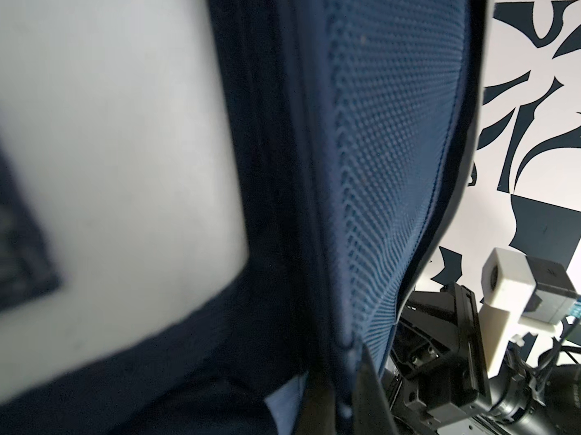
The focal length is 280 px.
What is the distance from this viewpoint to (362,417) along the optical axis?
62 mm

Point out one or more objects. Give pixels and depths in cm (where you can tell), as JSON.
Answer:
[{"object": "bag", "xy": [268, 182]}, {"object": "light grey panel", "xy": [105, 139], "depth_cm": 4.9}]

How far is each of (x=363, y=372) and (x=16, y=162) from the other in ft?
0.263

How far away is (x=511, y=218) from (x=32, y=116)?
0.693m

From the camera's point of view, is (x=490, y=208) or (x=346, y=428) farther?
(x=490, y=208)

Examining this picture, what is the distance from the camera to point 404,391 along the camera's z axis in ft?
0.707

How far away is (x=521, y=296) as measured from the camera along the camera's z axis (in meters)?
0.149

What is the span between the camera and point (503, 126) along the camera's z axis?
0.486 metres

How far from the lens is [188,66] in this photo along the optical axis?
0.162 ft

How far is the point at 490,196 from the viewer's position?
1.756 feet

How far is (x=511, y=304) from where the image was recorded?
15.5 centimetres

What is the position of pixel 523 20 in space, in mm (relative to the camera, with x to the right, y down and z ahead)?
(417, -332, 420)

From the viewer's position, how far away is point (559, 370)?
0.587ft

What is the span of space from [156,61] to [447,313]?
238mm

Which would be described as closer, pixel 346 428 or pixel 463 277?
pixel 346 428

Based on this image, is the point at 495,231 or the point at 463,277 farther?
the point at 463,277

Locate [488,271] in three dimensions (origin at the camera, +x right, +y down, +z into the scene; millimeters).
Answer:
(138, 35, 174)
